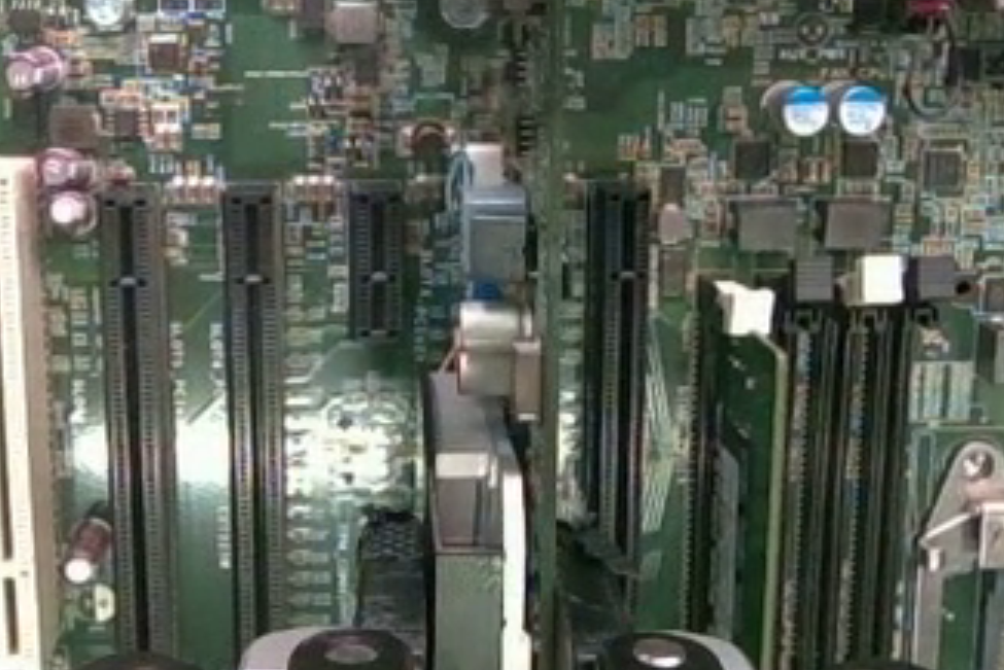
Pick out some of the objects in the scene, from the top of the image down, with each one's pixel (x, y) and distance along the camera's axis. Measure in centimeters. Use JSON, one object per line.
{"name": "black PCIe slot", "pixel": [251, 220], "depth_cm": 20.4}
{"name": "black PCIe slot", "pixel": [131, 223], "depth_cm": 20.2}
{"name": "black PCIe slot", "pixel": [375, 239], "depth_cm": 20.2}
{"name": "black PCIe slot", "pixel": [616, 307], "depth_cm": 20.4}

